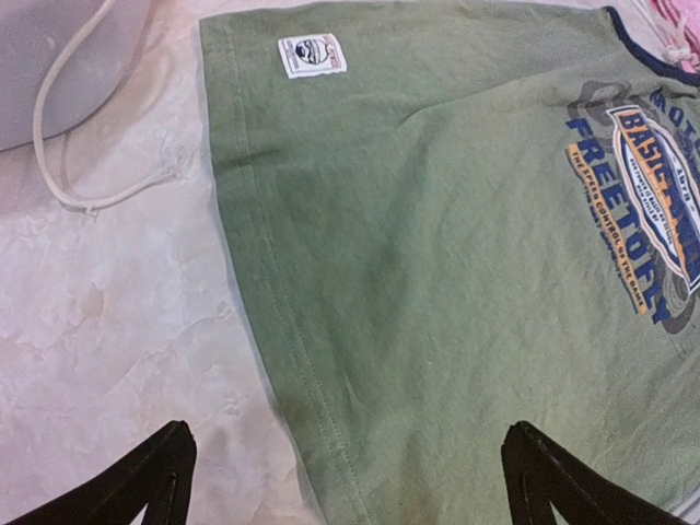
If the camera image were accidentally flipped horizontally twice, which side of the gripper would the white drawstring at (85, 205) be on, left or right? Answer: left
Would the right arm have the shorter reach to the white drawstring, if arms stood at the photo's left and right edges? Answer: no
